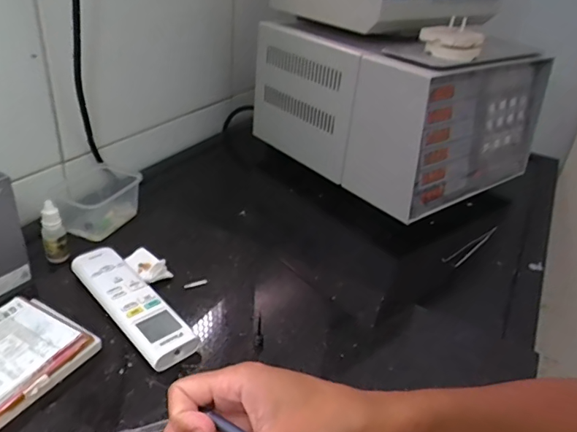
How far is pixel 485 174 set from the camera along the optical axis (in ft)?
2.421

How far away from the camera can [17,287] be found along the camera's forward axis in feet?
1.604

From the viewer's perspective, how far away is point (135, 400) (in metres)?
0.383

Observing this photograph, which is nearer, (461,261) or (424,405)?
(424,405)

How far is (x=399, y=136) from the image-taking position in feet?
2.011

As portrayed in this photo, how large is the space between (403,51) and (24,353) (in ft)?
1.812

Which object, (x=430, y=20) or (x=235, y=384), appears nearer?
(x=235, y=384)

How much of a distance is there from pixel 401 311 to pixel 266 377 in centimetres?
25.0

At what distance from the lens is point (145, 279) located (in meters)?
0.493

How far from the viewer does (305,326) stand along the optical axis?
0.462 meters

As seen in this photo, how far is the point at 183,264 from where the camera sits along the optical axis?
53.3cm

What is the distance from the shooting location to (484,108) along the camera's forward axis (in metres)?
0.675

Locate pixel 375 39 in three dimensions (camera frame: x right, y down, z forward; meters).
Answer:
(0.127, -0.260, 0.695)

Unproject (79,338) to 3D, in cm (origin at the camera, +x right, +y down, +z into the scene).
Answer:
(-17.9, 10.5, 40.4)

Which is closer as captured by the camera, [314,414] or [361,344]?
[314,414]

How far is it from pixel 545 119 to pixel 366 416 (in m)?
0.813

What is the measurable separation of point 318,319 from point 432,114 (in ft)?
0.991

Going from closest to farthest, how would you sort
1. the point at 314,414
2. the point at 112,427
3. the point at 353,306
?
the point at 314,414, the point at 112,427, the point at 353,306

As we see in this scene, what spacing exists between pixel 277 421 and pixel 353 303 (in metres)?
0.253

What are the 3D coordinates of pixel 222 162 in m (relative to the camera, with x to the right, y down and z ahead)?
(-0.137, -0.111, 0.980)

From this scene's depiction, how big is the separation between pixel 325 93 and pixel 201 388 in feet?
1.648

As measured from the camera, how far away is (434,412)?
11.45 inches

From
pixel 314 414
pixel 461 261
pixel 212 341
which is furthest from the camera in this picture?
pixel 461 261
